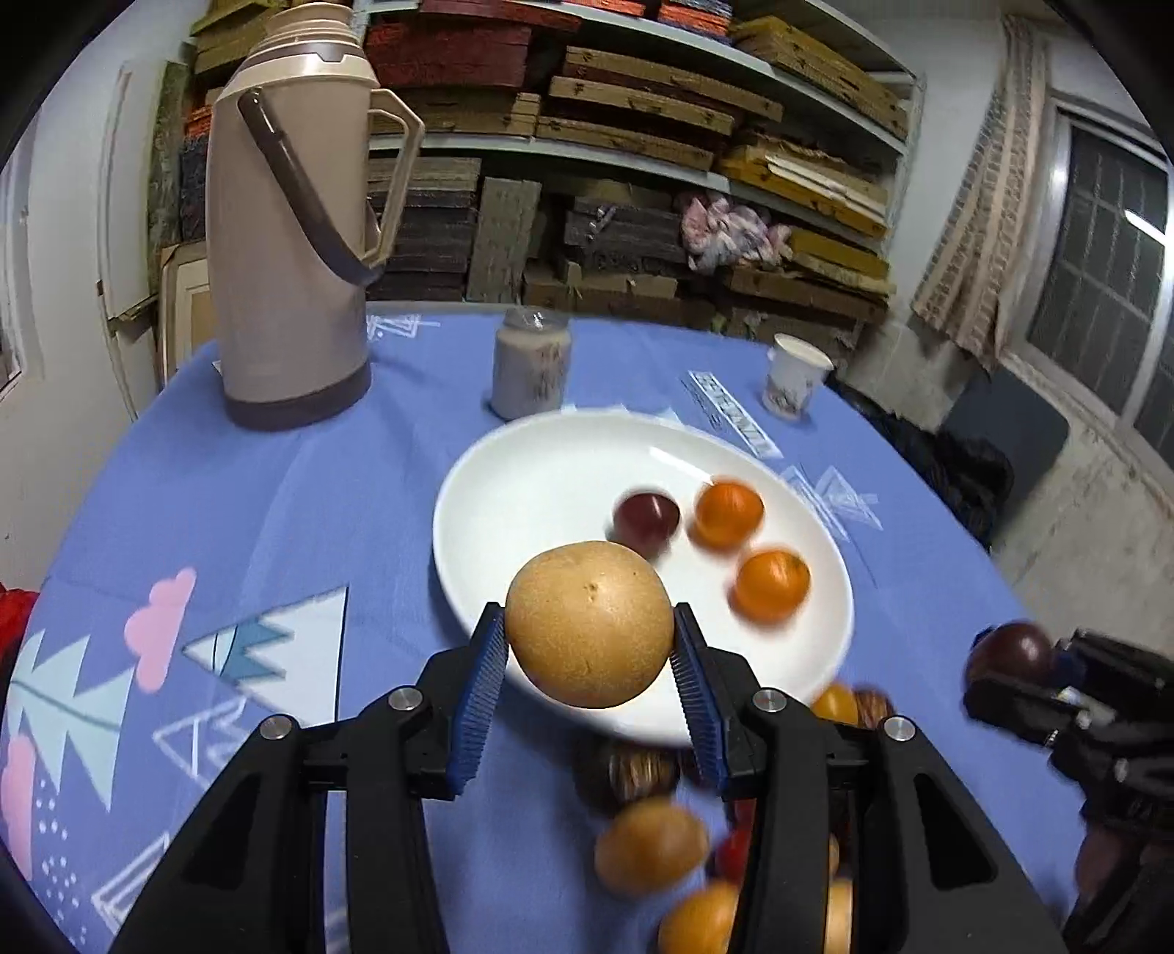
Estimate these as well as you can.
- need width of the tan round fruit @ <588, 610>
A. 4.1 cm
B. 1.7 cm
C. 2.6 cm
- A
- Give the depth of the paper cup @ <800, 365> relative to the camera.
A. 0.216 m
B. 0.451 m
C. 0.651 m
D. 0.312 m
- B
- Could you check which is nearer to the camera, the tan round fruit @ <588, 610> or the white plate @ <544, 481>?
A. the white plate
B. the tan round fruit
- B
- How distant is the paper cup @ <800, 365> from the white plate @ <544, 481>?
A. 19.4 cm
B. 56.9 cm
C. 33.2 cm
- C
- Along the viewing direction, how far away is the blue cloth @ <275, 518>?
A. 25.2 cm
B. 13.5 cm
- A
